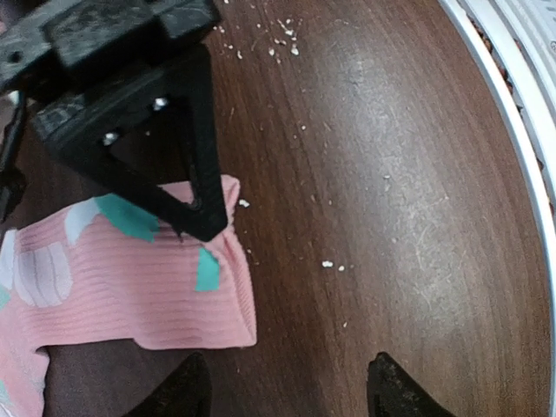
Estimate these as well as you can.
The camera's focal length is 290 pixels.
As far as I can tell, the spot at pixel 225,384 is 14.1 centimetres from the camera.
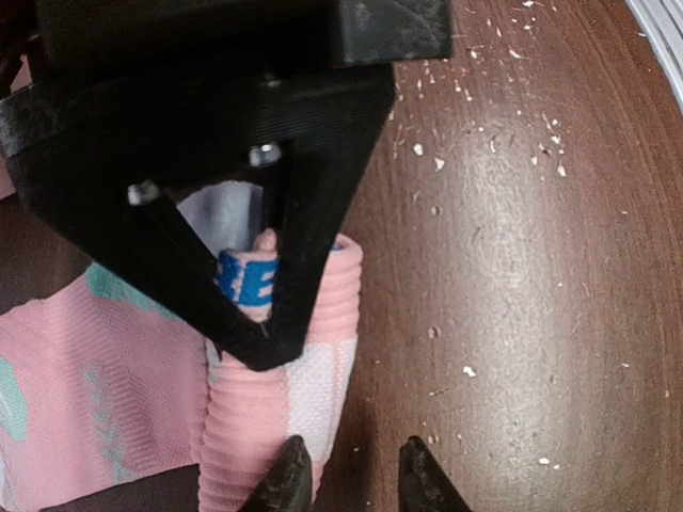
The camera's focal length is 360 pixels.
As far as I can tell, the spot at pixel 467,102 is 13.2 centimetres from the camera.
